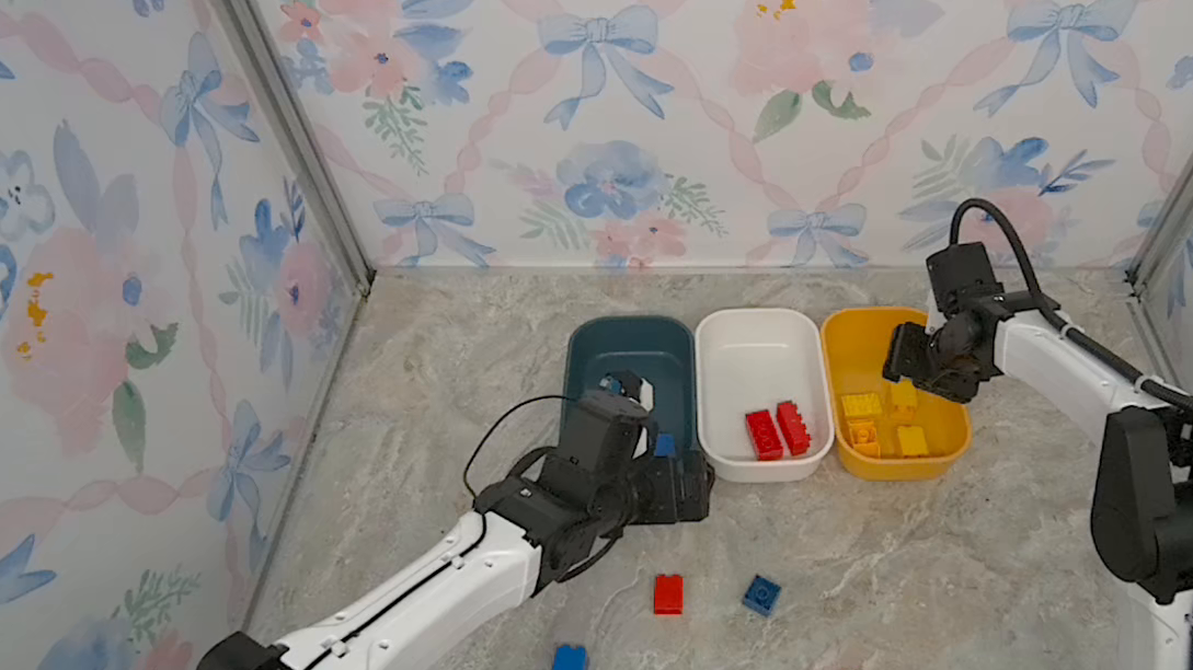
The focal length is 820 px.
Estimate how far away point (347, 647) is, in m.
0.463
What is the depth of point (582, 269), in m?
1.253
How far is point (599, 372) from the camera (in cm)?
111.0
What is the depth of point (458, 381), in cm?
110.6
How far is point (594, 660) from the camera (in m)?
0.873
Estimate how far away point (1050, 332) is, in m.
0.709
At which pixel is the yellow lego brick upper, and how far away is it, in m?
(861, 409), 1.054 m
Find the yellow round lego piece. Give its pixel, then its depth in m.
(861, 431), 1.006 m
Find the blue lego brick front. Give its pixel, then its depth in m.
(569, 663), 0.853 m
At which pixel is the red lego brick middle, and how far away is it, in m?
(799, 438), 1.024 m
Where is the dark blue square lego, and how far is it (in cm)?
(761, 593), 89.9 cm
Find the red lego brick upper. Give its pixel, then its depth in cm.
(768, 447), 102.3 cm
